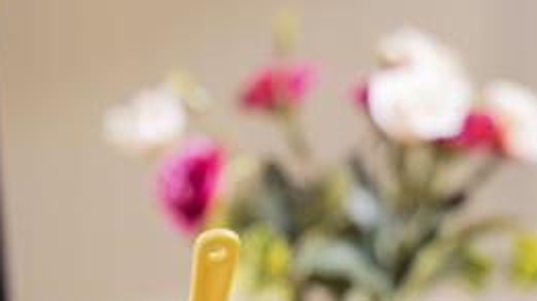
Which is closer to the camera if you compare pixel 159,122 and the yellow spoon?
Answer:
the yellow spoon
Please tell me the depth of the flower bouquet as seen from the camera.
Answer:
about 1.79 meters
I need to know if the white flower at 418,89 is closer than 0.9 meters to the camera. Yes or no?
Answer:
no
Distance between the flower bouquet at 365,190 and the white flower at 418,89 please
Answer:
about 0.10 meters
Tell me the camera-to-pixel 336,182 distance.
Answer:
about 1.79 meters
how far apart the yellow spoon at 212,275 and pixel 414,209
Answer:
about 0.85 meters
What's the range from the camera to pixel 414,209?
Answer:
about 1.79 meters
